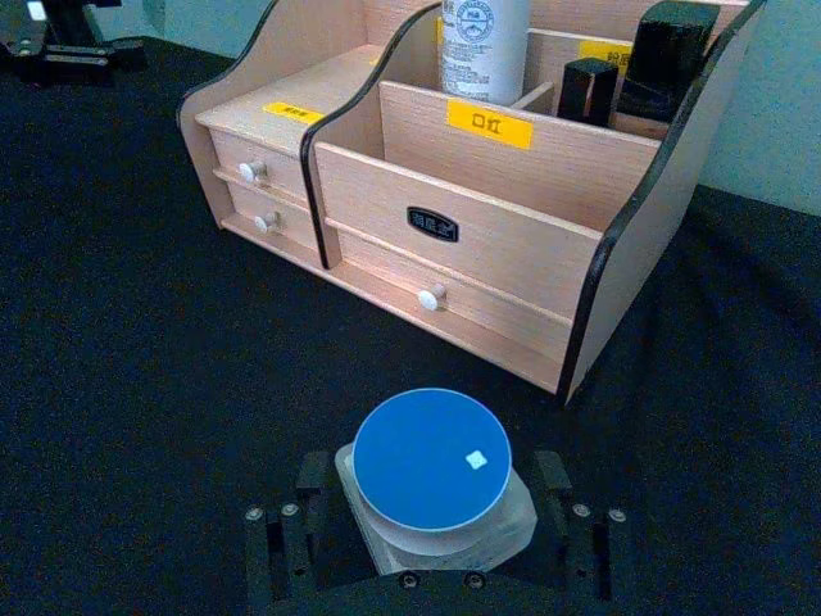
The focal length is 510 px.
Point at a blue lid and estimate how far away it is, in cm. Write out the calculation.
Location: (431, 449)
Opposite edges: (353, 460), (511, 460)
Size in pixels = 511 - 353 = 158 px
Actual size ≈ 5.2 cm
Depth = focal length · actual size / size in pixels = 510 · 5.2 / 158 = 16.8 cm
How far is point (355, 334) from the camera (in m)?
0.291
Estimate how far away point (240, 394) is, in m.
0.264
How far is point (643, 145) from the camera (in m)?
0.218
